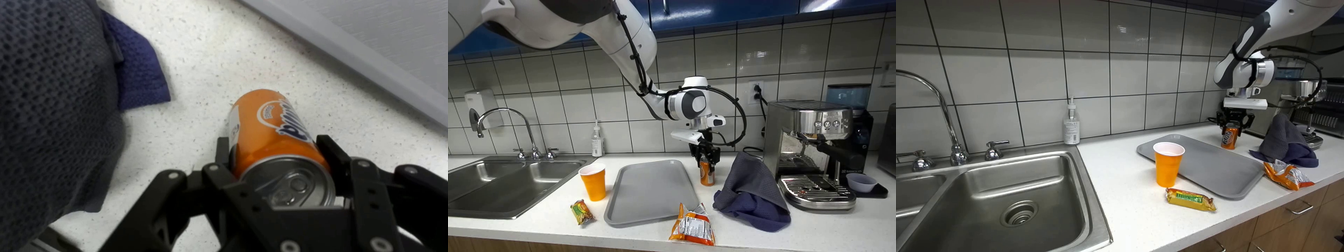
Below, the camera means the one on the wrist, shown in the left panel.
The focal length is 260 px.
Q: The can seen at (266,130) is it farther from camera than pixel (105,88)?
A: no
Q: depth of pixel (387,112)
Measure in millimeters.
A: 223 mm
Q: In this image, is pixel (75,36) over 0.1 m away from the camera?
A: yes
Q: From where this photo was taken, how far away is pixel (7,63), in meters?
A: 0.127 m
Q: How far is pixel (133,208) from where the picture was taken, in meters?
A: 0.094 m
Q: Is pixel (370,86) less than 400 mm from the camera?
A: yes
